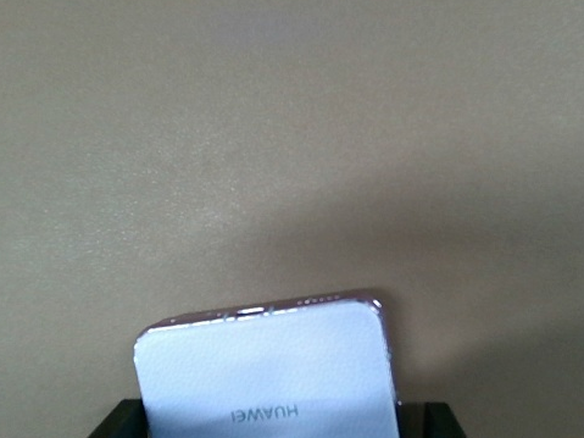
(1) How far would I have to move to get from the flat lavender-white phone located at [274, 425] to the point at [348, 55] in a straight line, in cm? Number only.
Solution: 11
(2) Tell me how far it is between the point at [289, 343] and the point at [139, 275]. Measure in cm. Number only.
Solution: 6
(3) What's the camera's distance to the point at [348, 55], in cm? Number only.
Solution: 15
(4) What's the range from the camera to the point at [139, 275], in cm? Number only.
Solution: 16
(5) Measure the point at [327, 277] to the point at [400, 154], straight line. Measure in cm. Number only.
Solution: 5
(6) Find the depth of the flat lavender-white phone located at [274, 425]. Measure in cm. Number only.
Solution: 13
